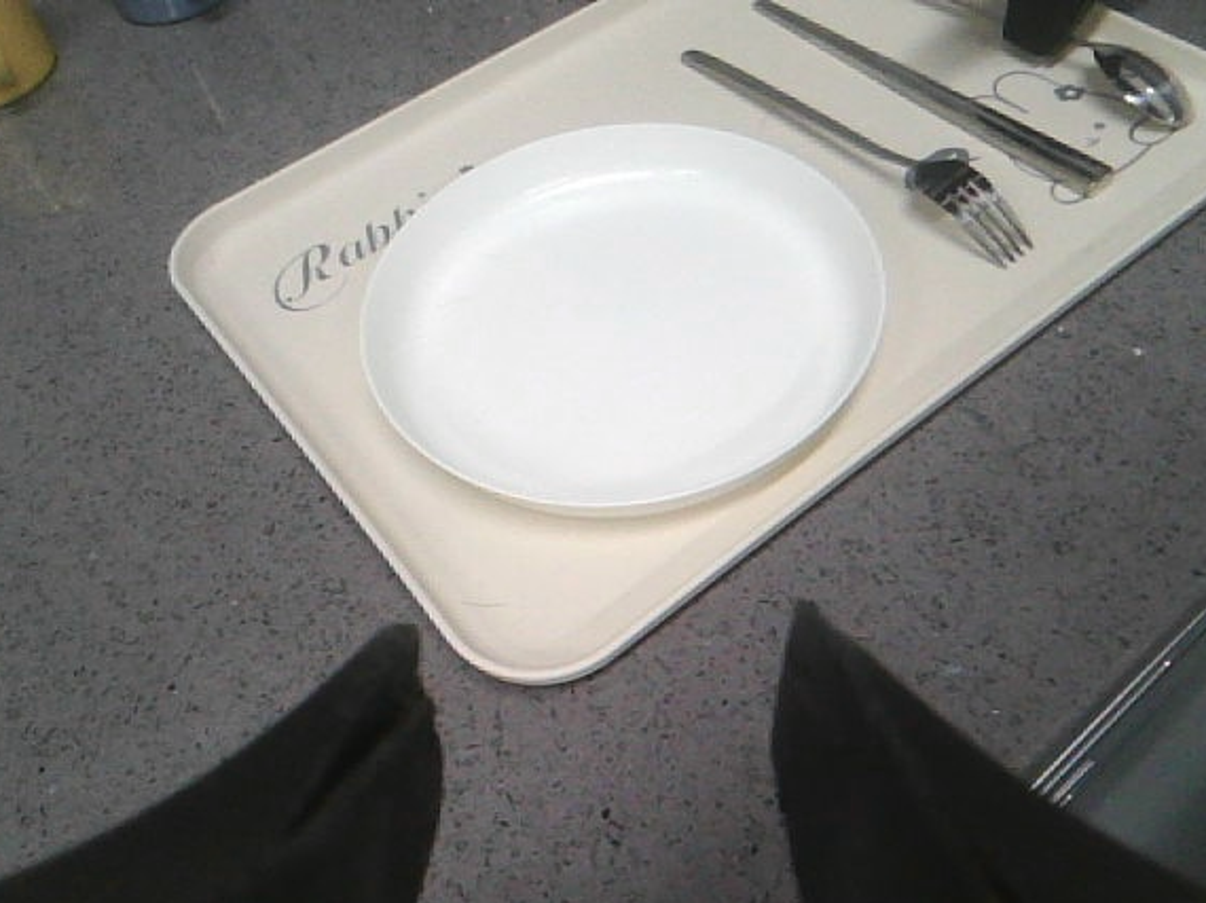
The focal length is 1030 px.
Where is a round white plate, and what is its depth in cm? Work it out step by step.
Pixel: (625, 316)
Edge pixels: (362, 319), (881, 319)
Size in pixels = 881 − 362 = 519 px
Real size ≈ 18.0 cm
Distance = focal length × real size / size in pixels = 1030 × 18.0 / 519 = 35.7 cm
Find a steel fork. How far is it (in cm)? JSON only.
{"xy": [944, 174], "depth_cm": 38.7}
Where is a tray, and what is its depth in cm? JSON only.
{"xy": [540, 597], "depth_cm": 31.5}
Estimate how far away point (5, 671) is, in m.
0.324
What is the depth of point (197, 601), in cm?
33.0
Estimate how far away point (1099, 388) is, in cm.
33.7
